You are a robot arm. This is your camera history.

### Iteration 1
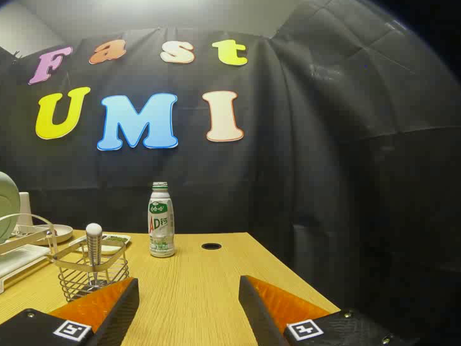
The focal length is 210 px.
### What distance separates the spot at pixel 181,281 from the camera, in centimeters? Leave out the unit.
26.9


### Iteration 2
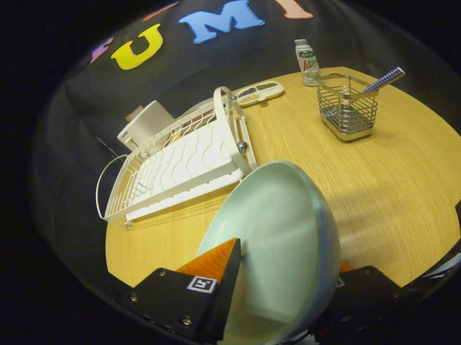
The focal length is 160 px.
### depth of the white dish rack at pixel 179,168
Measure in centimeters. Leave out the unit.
36.6


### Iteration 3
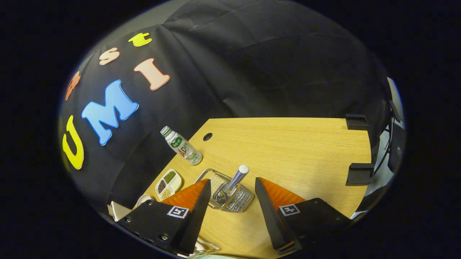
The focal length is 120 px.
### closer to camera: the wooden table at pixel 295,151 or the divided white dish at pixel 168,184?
wooden table

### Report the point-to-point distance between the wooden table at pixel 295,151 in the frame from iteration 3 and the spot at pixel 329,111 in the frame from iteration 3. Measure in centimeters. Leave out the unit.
49.9


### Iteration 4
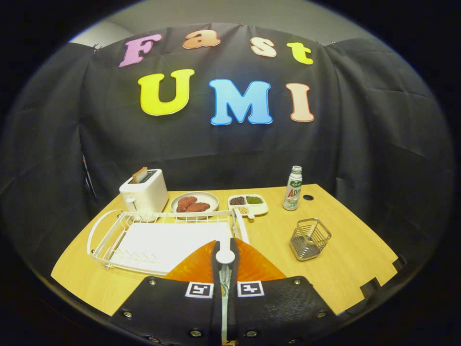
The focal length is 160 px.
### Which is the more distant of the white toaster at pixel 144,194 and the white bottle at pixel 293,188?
white bottle


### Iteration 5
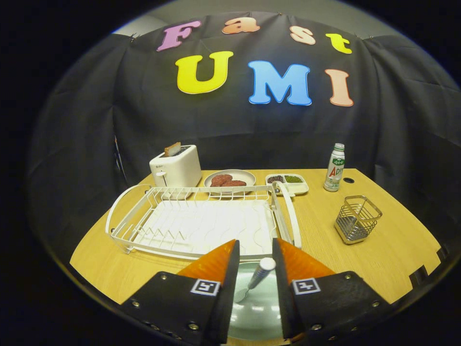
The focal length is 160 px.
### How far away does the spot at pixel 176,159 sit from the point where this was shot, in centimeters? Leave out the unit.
47.6

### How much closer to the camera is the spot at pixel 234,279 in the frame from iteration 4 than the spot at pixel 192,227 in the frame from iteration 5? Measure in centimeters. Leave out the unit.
31.5

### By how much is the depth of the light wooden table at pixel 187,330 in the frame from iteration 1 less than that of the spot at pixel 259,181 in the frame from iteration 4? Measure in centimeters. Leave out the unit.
78.8

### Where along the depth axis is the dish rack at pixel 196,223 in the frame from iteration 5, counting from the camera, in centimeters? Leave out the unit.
40.1

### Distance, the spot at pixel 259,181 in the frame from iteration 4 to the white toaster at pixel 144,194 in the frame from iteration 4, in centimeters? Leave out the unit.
65.2

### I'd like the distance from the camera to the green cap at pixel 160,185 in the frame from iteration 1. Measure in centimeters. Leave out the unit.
45.6

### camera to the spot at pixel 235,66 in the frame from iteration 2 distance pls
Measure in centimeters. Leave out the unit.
57.7

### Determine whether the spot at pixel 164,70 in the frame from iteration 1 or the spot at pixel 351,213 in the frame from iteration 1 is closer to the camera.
spot at pixel 351,213 in the frame from iteration 1

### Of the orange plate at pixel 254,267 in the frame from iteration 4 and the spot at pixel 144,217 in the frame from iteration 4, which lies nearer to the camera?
orange plate at pixel 254,267 in the frame from iteration 4

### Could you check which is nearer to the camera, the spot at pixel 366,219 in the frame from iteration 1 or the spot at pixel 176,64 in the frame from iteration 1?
spot at pixel 366,219 in the frame from iteration 1

